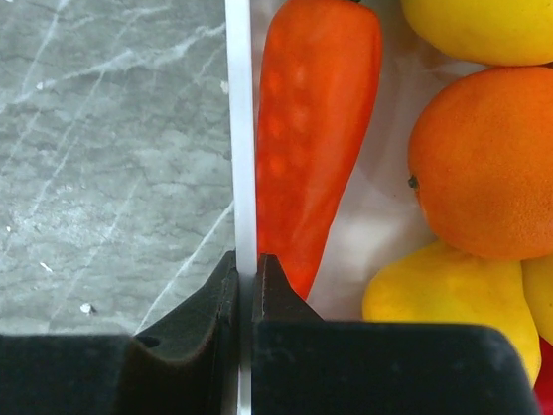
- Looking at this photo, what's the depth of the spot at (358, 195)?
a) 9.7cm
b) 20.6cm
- b
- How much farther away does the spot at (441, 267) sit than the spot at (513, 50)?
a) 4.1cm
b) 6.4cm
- a
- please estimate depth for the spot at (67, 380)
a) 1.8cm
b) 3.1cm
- b
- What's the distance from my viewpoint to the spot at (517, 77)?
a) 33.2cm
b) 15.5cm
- b
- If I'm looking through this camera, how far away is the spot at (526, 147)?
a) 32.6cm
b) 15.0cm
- b
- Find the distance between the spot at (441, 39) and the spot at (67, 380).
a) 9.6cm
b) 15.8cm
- b
